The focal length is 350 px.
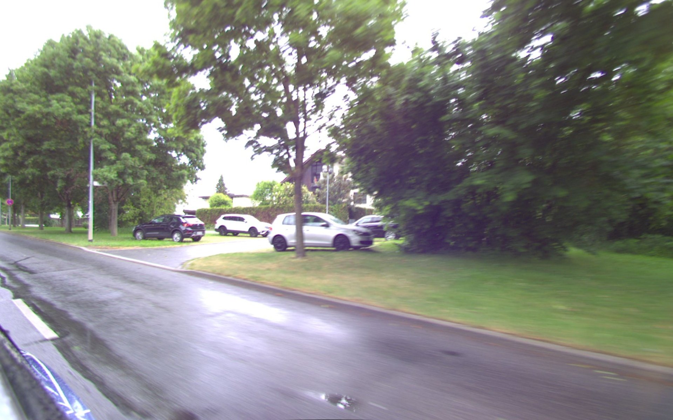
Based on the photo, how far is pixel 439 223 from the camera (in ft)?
36.0

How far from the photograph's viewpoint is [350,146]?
539 inches

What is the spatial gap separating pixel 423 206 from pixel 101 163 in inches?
795

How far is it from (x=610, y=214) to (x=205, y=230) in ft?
60.9

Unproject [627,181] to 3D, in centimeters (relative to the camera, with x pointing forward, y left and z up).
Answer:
(747, -633, 57)

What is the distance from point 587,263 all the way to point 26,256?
59.7 ft

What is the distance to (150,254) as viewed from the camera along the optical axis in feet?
42.1

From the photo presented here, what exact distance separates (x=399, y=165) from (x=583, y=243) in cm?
558

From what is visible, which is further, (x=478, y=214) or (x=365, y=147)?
(x=365, y=147)

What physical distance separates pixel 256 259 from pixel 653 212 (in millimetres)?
18249

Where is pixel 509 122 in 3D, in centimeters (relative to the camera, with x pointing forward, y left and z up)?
(870, -443, 209)

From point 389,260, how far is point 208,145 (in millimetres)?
18438

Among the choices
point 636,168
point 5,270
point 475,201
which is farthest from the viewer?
point 475,201

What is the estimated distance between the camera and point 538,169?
848cm

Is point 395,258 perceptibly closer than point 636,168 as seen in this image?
No

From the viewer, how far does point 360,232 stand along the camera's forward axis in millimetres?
12406

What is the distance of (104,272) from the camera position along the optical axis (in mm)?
8944

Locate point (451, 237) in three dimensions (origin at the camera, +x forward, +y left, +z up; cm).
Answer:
(1263, -437, -102)

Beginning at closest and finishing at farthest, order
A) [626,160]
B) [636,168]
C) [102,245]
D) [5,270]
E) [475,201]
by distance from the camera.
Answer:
[626,160] < [636,168] < [5,270] < [475,201] < [102,245]

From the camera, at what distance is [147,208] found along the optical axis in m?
26.7

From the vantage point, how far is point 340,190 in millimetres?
36506

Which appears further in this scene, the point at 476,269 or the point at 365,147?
the point at 365,147

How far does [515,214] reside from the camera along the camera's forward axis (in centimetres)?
1109
